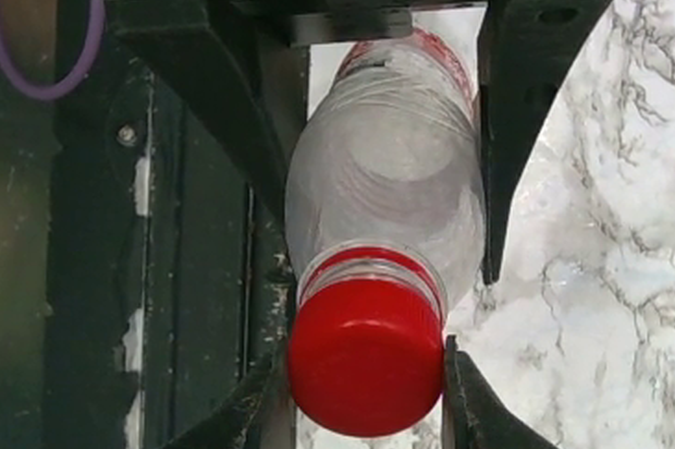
[request] width of the red cap seen at (365,344), in centimetres? Number only.
[reply] 2.9
[request] Now find how far the bottle seen at (385,220) is from the red cap seen at (365,344). In centimetres, please. Number only.
[reply] 4.5
[request] Can I get the width of the bottle seen at (385,220), in centimetres? Number only.
[reply] 5.1
[request] From where this photo was taken, how far away is the bottle seen at (385,220), in centimetres? Number only.
[reply] 17.0
